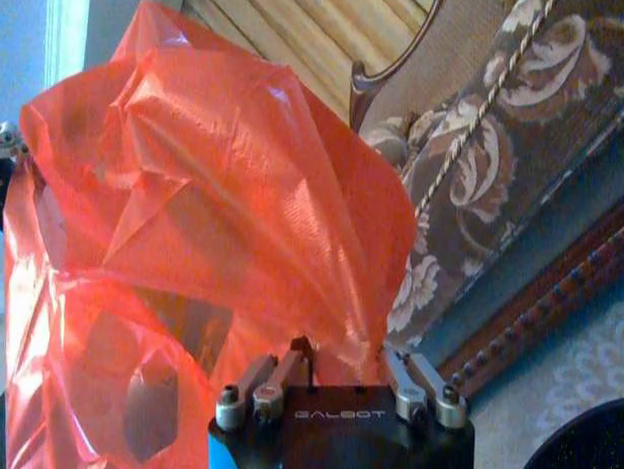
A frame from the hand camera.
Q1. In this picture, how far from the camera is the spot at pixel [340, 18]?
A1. about 2.104 m

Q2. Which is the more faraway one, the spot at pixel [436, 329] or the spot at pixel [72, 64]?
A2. the spot at pixel [72, 64]

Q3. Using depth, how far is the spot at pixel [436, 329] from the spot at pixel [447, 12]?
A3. about 1.044 m

